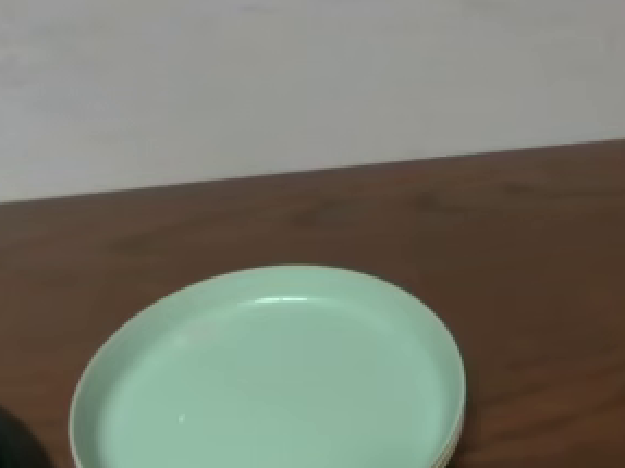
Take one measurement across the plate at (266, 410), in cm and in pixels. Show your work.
Actual size ≈ 17.7 cm
Edges: (70, 416), (460, 416)
Size in pixels = 460 − 70 = 390 px
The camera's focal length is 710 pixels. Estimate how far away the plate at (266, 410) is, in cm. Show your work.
Distance from the camera = focal length × actual size ÷ size in pixels = 710 × 17.7 ÷ 390 = 32.2 cm
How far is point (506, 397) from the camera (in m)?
0.346
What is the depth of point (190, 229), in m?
0.534
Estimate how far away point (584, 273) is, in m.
0.431
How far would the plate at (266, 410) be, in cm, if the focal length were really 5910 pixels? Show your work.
Distance from the camera = focal length × actual size ÷ size in pixels = 5910 × 17.7 ÷ 390 = 268.2 cm
